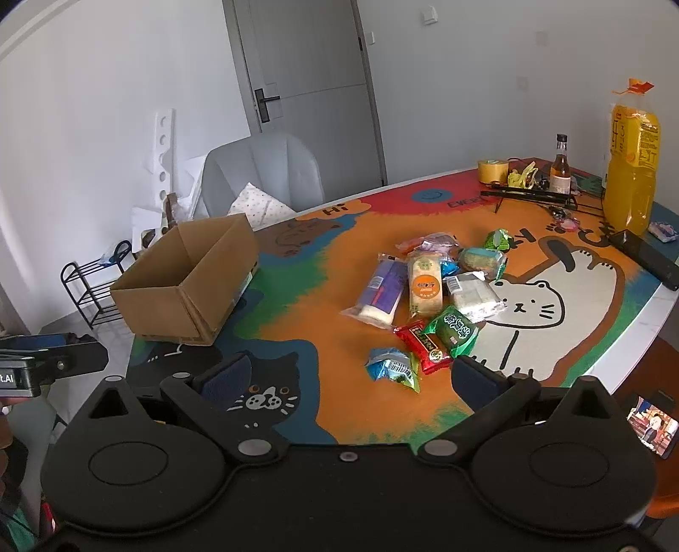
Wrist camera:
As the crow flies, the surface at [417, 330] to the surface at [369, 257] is 200 millimetres.
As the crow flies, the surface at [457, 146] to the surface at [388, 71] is 735 millimetres.
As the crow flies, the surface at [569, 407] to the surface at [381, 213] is 595 millimetres.
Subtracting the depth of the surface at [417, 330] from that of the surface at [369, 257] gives 176 millimetres.
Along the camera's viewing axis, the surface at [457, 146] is 1361 millimetres out.
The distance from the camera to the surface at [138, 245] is 1588 millimetres.
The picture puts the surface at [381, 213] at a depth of 633 millimetres.
